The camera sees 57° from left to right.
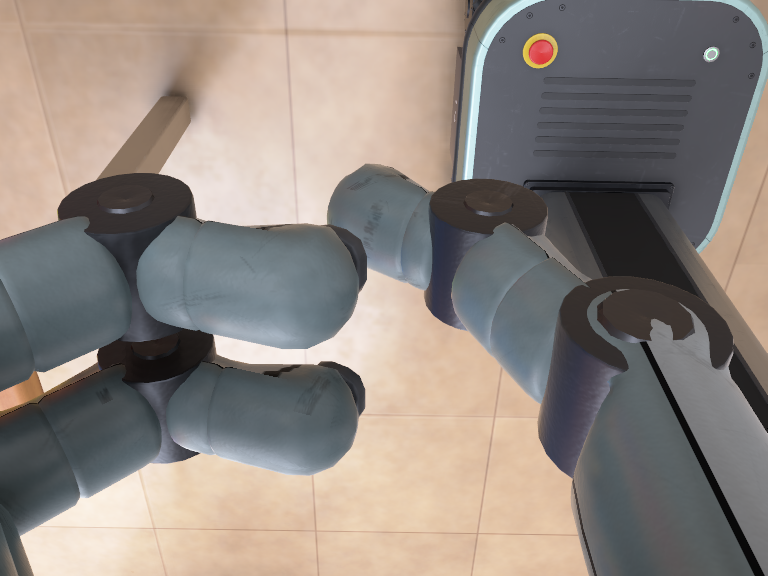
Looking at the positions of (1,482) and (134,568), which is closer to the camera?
(1,482)

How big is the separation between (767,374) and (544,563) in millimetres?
1492

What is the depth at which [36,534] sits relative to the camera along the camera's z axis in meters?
1.99

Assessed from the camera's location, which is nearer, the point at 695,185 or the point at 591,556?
the point at 591,556

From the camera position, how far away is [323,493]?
188.0 centimetres

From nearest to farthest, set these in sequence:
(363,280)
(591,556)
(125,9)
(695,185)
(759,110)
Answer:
(591,556) → (363,280) → (695,185) → (125,9) → (759,110)

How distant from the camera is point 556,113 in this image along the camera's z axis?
1.03 meters

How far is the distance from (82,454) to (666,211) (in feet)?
3.48

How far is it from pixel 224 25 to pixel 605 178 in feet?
2.23

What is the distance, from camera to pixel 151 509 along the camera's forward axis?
1921 millimetres

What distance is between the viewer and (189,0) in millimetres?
1180

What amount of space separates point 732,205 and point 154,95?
1118mm

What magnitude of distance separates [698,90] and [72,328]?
1.08 m

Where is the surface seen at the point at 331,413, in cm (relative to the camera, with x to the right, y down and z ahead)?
(-0.7, 1.7, 9.4)

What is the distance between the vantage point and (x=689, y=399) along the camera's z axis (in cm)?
7.2

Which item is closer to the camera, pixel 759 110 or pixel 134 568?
pixel 759 110

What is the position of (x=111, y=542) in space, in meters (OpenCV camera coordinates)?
(-0.772, 0.721, 2.004)

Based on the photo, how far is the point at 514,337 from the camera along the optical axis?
93 mm

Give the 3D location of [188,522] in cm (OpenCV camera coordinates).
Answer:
(-53.9, 64.7, 195.2)

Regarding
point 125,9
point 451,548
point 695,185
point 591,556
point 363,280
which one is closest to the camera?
point 591,556

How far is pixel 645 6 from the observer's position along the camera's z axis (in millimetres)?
944

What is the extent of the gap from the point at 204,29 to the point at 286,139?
234mm

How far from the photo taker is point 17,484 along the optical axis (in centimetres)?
8.6
